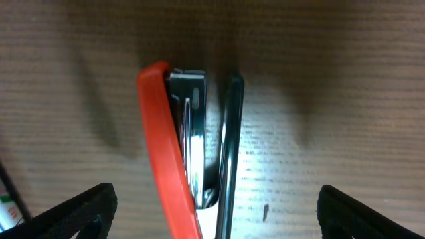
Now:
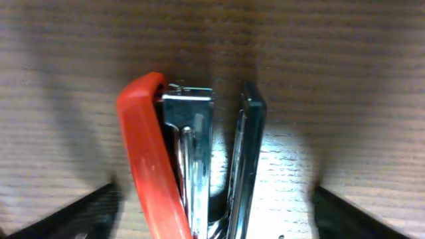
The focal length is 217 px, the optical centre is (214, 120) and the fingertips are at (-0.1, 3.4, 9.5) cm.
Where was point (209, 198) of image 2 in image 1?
[204, 171]
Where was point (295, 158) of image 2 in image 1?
[272, 132]
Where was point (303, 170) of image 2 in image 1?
[279, 143]
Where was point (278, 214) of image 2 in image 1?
[262, 184]
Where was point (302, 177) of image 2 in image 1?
[279, 149]
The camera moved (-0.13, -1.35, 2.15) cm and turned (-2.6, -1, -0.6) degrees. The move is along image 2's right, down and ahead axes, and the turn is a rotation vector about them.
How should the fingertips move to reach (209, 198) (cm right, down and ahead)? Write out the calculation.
Same point in image 1: (204, 171)
Lens distortion: small
With the camera's turn undone = (204, 171) rotated by (2.6, 1, 0.6) degrees = (207, 161)
Parallax in y = 161 - 198 = -37 px
Pixels from centre = 161 - 120 = 41 px
Depth = (focal length * move down - pixels from centre * move ahead) / parallax = (217 * (-1.35) - 41 * 2.15) / (-37) = (-292.95 - 88.15) / (-37) = -381.1 / (-37) = 10.3 cm
Right of the camera = (x - centre x) * depth / focal length = (209 - 214) * 10.3 / 217 = -0.2 cm
Down from the camera = (y - centre y) * depth / focal length = (198 - 120) * 10.3 / 217 = 3.7 cm
Offset = (right, down, depth) - fingertips = (-0.2, 3.7, 10.3) - (-0.1, 3.4, 9.5) = (-0.1, 0.3, 0.8) cm
If I closed now, would that point be between the fingertips? maybe
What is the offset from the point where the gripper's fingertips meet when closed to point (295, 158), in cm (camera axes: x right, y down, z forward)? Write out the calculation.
Same point in image 1: (272, 132)
Lens distortion: small
With the camera's turn undone = (272, 132) rotated by (2.6, 1, 0.6) degrees = (276, 123)
Parallax in y = 123 - 158 = -35 px
Pixels from centre = 123 - 120 = 3 px
Depth = (focal length * move down - pixels from centre * move ahead) / parallax = (217 * (-1.35) - 3 * 2.15) / (-35) = (-292.95 - 6.45) / (-35) = -299.4 / (-35) = 8.6 cm
Right of the camera = (x - centre x) * depth / focal length = (295 - 214) * 8.6 / 217 = 3.2 cm
Down from the camera = (y - centre y) * depth / focal length = (158 - 120) * 8.6 / 217 = 1.5 cm
Offset = (right, down, depth) - fingertips = (3.2, 1.5, 8.6) - (-0.1, 3.4, 9.5) = (3.3, -1.9, -0.9) cm
If I closed now, would that point be between the fingertips? no
